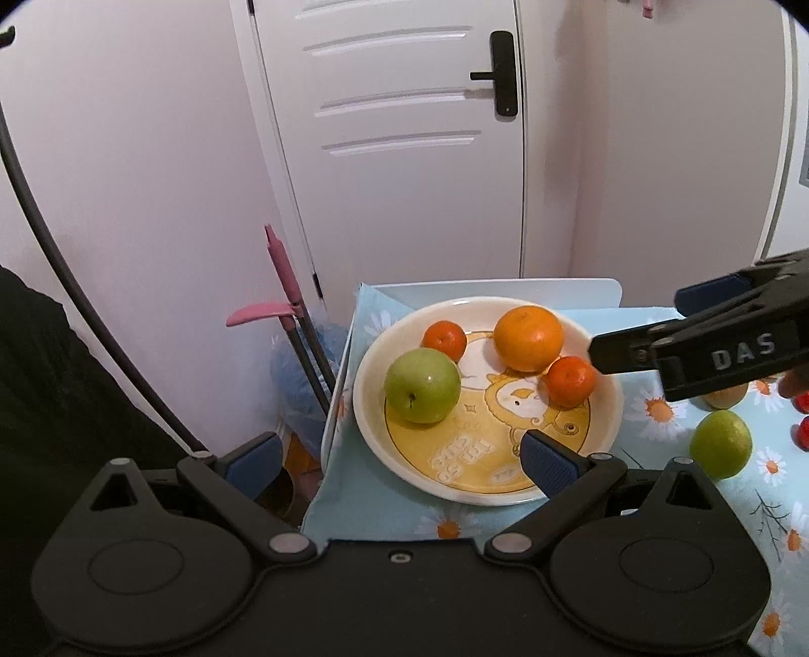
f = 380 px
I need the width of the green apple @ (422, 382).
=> Roughly 0.052 m
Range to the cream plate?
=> Roughly 0.248 m
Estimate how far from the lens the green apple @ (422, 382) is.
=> Roughly 0.247 m
